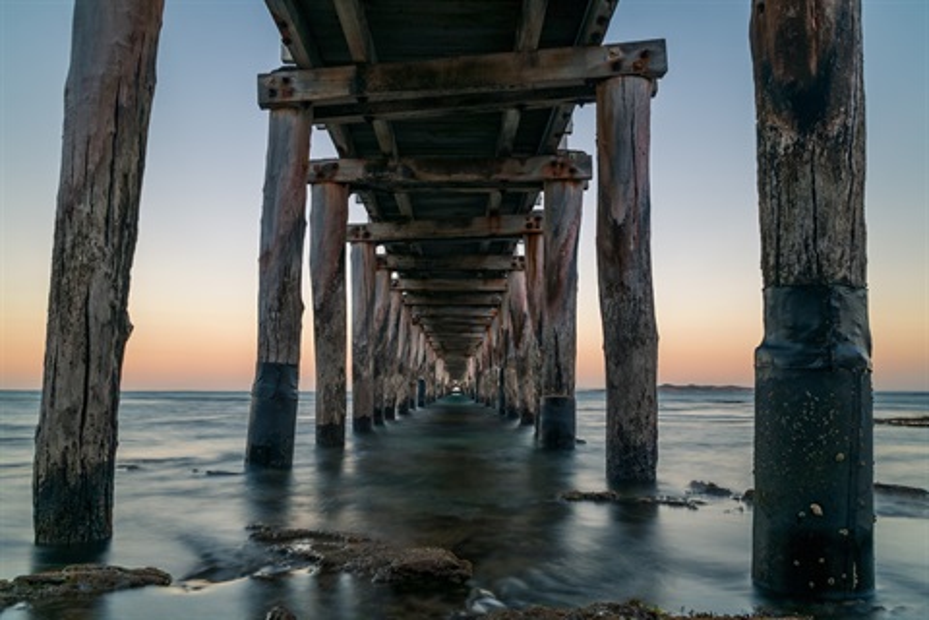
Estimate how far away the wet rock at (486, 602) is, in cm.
244.2
